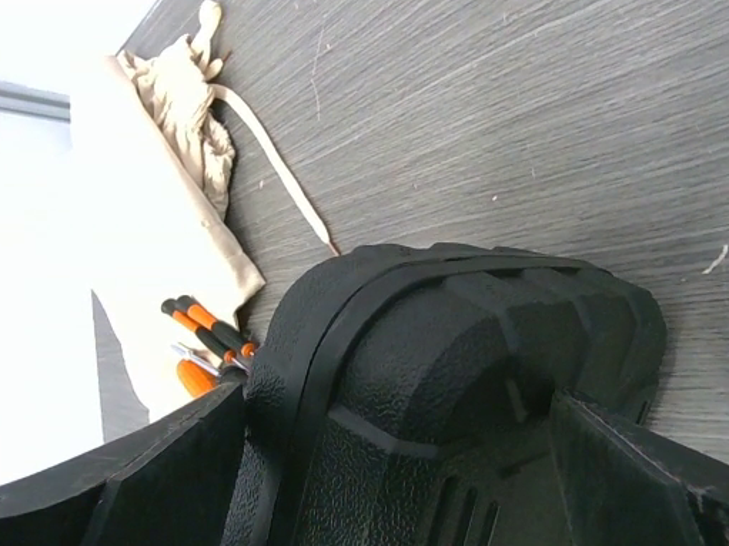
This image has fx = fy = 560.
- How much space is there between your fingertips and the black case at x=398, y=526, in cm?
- 4.1 centimeters
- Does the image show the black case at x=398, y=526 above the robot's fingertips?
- no
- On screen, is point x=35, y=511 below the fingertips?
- yes
